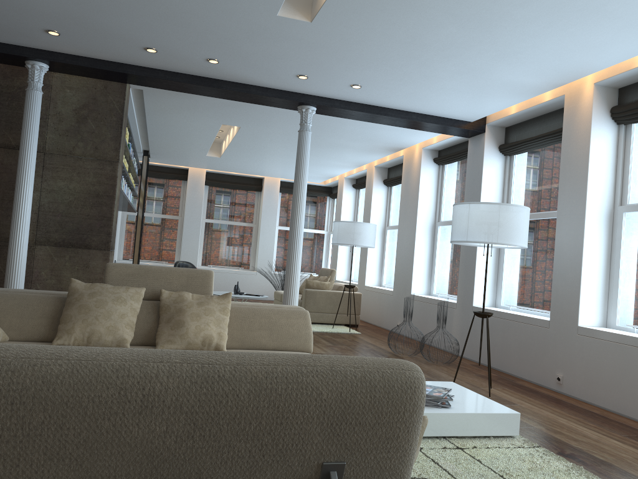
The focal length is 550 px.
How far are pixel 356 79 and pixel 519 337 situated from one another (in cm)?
328

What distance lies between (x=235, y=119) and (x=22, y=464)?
7.54 meters

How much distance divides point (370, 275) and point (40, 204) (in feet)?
20.6

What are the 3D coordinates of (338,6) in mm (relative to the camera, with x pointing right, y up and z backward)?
(147, 1747, -4149)

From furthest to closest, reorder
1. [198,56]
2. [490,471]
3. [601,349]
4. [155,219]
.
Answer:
[155,219] > [198,56] > [601,349] > [490,471]

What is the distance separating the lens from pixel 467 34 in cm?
445

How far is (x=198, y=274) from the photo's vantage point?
165 inches

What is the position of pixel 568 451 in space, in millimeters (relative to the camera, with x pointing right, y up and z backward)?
(1601, -1361, -3545)

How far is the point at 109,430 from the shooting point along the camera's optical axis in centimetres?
71

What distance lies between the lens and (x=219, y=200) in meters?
13.6

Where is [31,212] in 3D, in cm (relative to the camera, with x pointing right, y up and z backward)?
(-312, 29, -599)

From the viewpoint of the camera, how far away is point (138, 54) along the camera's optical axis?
5.56 metres

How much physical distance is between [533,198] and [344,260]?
629cm

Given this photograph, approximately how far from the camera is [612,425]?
4316mm

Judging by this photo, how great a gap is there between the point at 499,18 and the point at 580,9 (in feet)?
1.81

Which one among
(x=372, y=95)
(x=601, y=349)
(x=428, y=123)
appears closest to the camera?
(x=601, y=349)

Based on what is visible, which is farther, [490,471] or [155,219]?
[155,219]

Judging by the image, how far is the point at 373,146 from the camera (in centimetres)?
894

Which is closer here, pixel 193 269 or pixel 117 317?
pixel 117 317

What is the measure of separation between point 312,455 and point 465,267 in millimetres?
6709

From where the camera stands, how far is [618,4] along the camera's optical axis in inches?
149

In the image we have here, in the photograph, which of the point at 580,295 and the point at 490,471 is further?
the point at 580,295

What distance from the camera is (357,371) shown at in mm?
820
